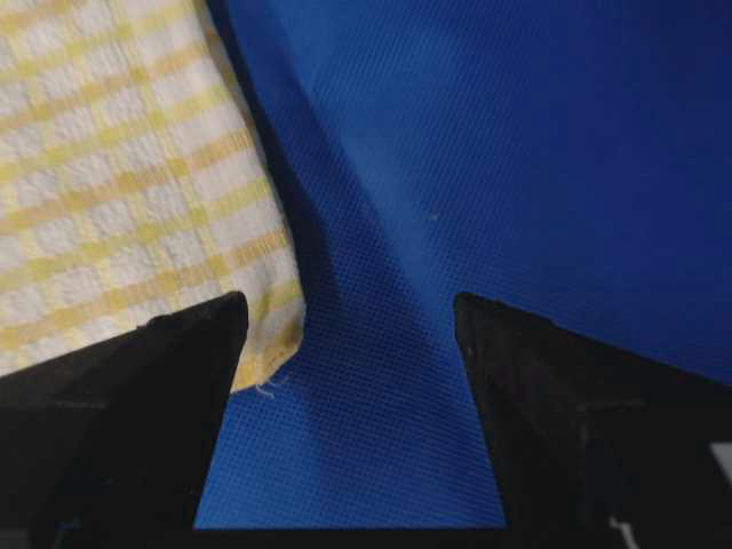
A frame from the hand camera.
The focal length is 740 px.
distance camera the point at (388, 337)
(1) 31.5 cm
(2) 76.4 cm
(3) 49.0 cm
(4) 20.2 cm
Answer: (4) 20.2 cm
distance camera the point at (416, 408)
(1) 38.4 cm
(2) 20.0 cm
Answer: (2) 20.0 cm
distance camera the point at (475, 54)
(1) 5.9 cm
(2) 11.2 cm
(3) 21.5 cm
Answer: (3) 21.5 cm
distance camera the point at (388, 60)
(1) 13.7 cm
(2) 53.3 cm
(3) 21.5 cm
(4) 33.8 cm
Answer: (3) 21.5 cm
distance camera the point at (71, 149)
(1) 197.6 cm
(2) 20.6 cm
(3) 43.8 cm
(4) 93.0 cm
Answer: (2) 20.6 cm
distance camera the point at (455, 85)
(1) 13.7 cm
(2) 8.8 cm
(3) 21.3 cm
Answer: (3) 21.3 cm
